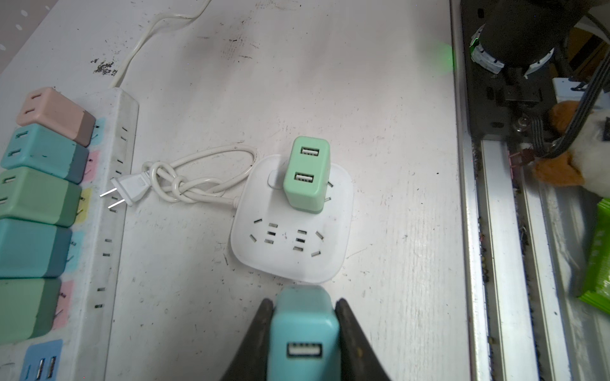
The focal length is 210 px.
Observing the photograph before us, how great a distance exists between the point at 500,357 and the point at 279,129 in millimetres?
263

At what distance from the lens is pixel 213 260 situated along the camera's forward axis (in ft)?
0.681

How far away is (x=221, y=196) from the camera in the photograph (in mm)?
226

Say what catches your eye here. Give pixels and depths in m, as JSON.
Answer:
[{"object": "teal plug", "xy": [304, 333], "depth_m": 0.077}, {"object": "light green plug", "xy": [306, 174], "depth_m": 0.140}, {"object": "white square socket block", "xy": [291, 254], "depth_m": 0.173}]

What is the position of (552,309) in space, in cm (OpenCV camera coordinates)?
(18.4, 8.2, 16.2)

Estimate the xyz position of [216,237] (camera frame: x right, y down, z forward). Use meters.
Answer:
(-0.089, 0.044, 0.215)

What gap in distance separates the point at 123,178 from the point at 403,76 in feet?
1.052

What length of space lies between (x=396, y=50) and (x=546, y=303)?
0.879 ft

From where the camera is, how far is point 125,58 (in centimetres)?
32.2

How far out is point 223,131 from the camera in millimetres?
255

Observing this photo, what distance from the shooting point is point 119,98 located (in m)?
0.258

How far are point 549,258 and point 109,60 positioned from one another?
0.578 meters

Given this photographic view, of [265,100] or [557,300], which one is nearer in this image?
[557,300]

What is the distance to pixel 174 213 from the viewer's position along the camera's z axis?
0.755 feet

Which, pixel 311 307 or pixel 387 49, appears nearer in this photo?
pixel 311 307

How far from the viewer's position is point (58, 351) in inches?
6.71

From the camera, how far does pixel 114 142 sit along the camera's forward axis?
9.37 inches

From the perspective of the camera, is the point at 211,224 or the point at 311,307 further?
the point at 211,224
